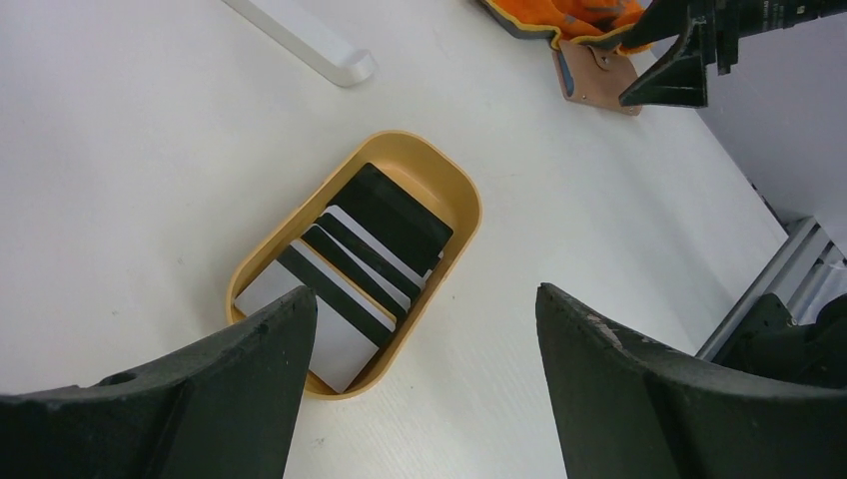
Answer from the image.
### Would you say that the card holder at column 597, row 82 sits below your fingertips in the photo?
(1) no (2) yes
(1) no

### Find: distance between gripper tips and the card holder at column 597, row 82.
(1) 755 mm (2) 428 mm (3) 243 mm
(2) 428 mm

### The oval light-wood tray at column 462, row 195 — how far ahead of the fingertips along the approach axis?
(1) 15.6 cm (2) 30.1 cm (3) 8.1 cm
(1) 15.6 cm

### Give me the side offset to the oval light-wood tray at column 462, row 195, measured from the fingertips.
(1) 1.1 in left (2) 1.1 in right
(2) 1.1 in right

